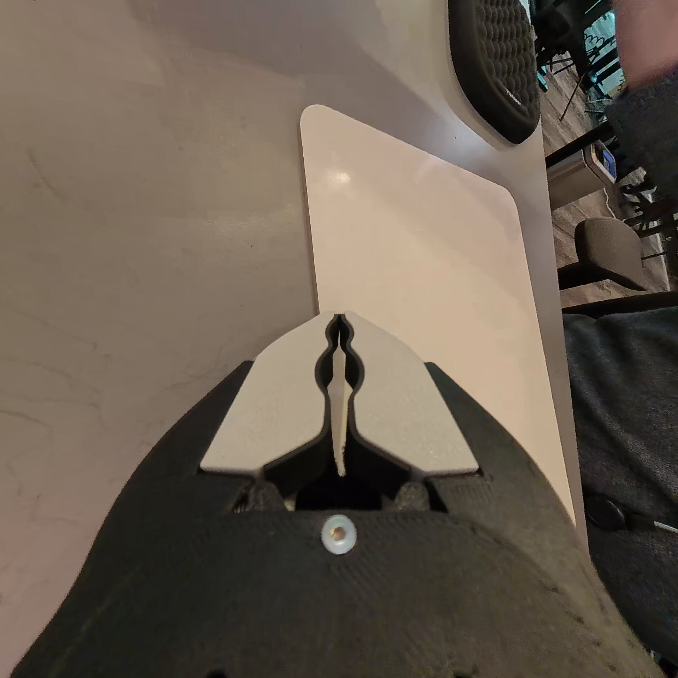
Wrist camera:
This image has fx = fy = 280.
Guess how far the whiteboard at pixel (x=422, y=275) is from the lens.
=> 19.0 centimeters
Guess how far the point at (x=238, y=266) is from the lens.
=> 12.7 centimeters
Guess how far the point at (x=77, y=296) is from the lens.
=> 9.7 centimeters
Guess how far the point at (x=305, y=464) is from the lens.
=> 6.9 centimeters
